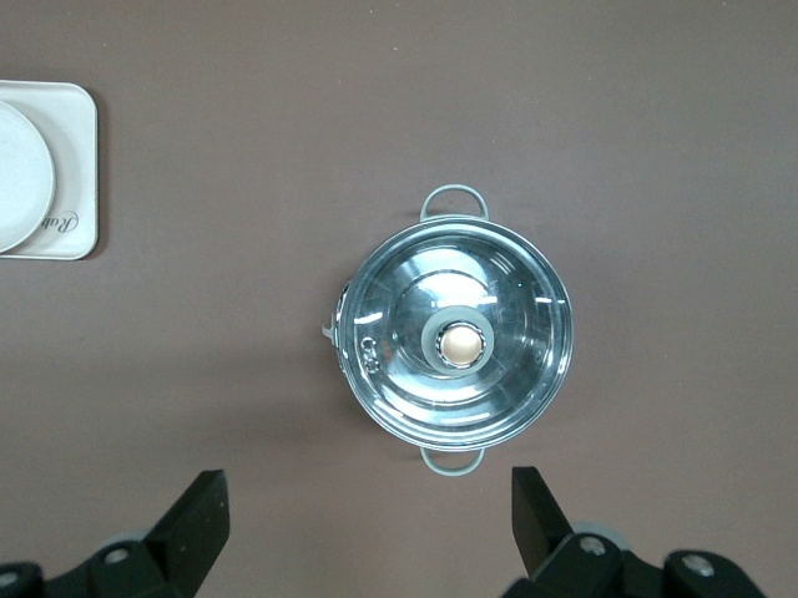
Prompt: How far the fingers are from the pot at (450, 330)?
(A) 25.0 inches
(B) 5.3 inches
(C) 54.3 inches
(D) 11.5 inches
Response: D

